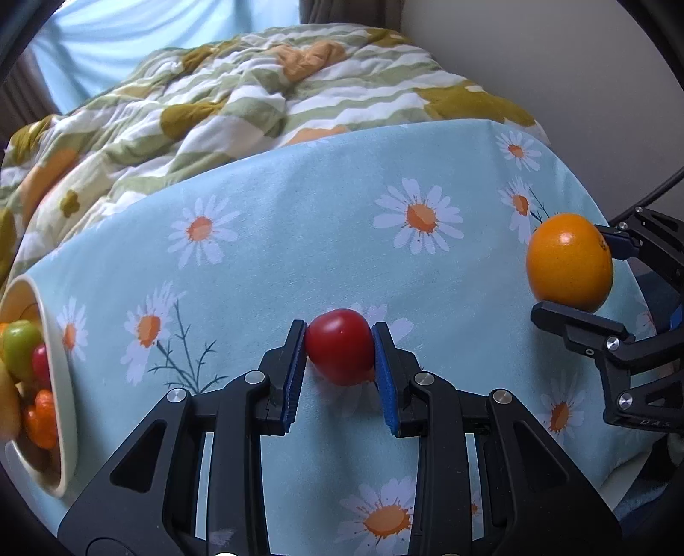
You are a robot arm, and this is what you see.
**Estimate how far point (218,182) lies from point (480,188) in the physical scene. (in centimetres)**
19.9 cm

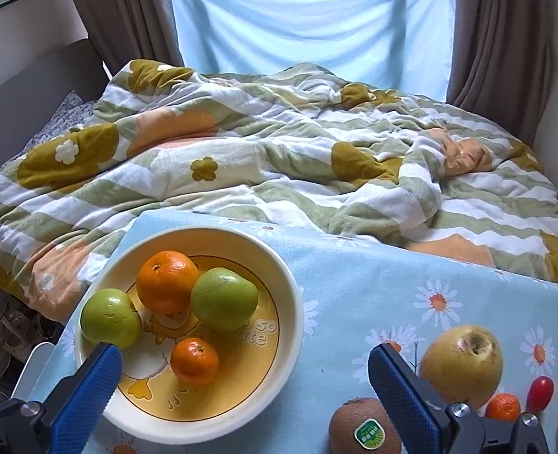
**Estimate how far point (415,333) lies from point (130,111) in the physical scene. (in centimetres)**
98.8 cm

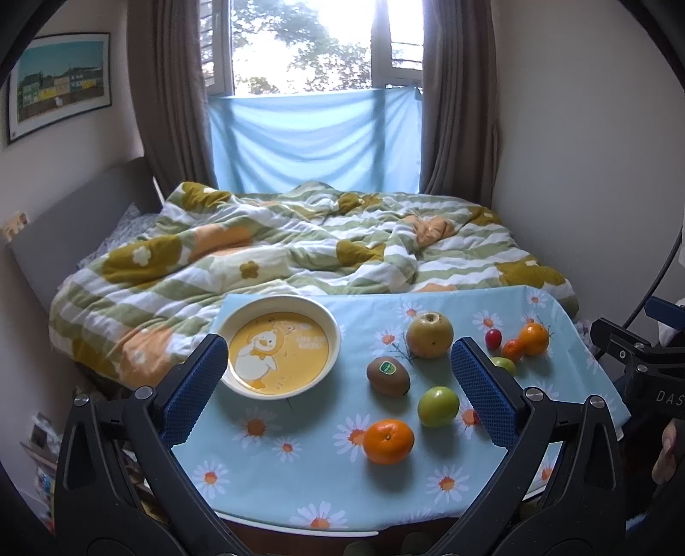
**Estimate how far point (346,89) lies from point (478,382) in the physical scene. (in centimetres)**
163.6 cm

